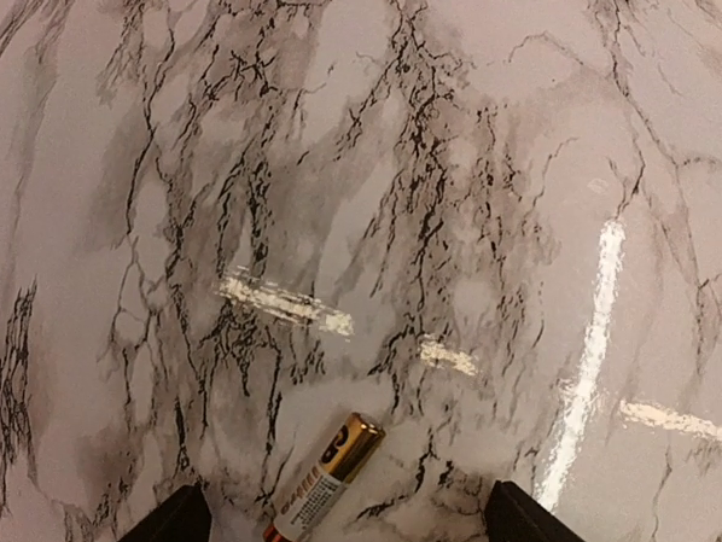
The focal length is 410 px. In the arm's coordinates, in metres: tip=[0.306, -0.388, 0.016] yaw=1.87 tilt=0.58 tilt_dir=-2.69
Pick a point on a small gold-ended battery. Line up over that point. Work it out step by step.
Small gold-ended battery: pixel (326, 479)
Where the gripper would land: (350, 501)
Error right in the image ≈ -0.004 m
Error up in the image ≈ 0.010 m
Image right, in the arm's axes = (cos(yaw), sin(yaw)) = (cos(1.87), sin(1.87)) = (-0.295, 0.956)
Image up, in the arm's axes = (-sin(yaw), cos(yaw)) = (-0.956, -0.295)
Move = error right · image right + error up · image up = -0.004 · (-0.295, 0.956) + 0.010 · (-0.956, -0.295) = (-0.008, -0.007) m
Goal = tip + move = (0.306, -0.388) + (-0.008, -0.007) = (0.298, -0.395) m
Distance to move = √((-0.008)² + (-0.007)²) = 0.011 m
Lined up before the move (within 0.02 m)? 0.011 < 0.02, so yes
